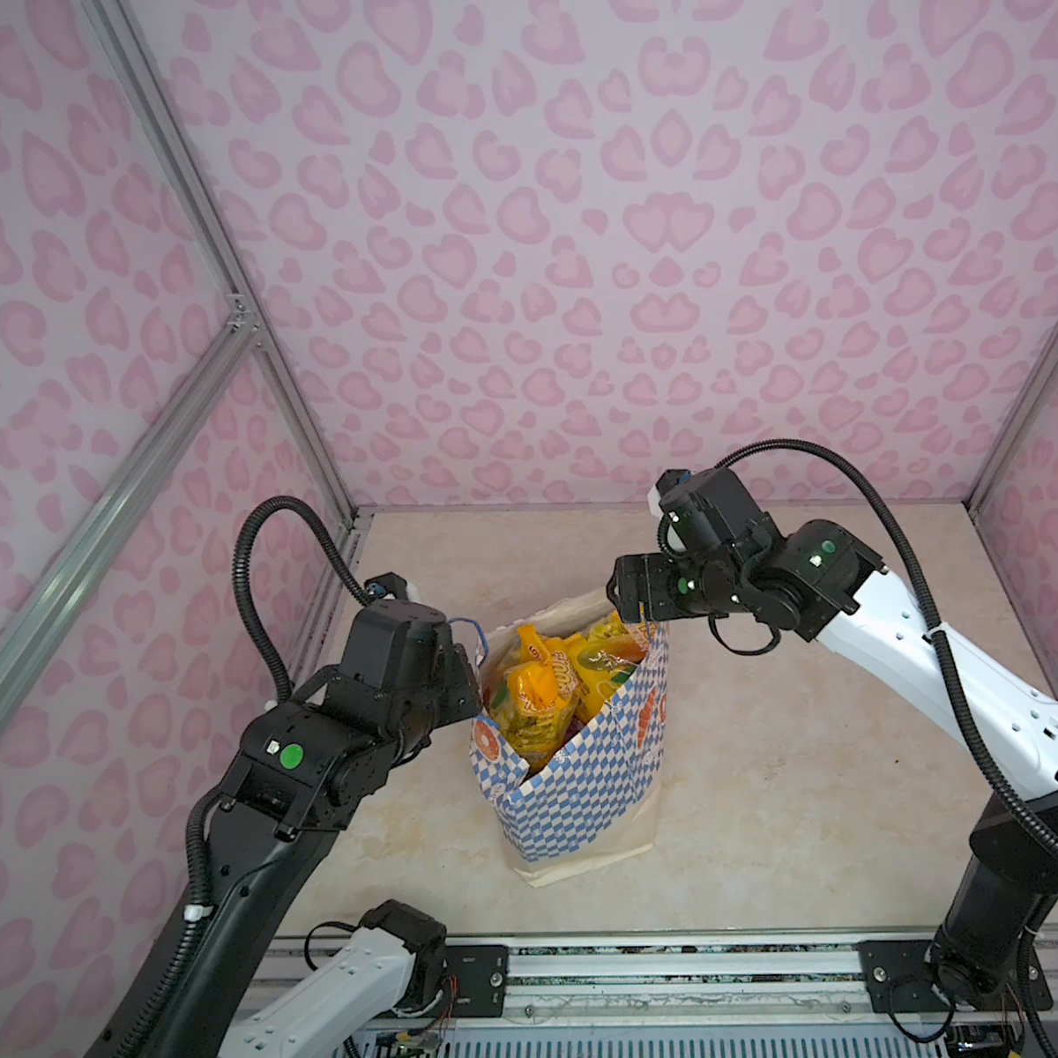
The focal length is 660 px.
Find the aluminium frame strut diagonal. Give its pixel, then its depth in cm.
(150, 441), 75.0 cm
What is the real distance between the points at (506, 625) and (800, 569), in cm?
37.9
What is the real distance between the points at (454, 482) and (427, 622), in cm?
77.3
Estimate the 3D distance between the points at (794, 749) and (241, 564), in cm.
74.6
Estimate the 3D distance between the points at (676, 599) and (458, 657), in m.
0.209
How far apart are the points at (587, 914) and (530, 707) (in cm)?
31.1
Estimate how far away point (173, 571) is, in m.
0.815
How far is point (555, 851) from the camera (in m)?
0.734
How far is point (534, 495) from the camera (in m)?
1.242
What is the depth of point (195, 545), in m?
0.866
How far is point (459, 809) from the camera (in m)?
0.880
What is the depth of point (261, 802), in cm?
41.1
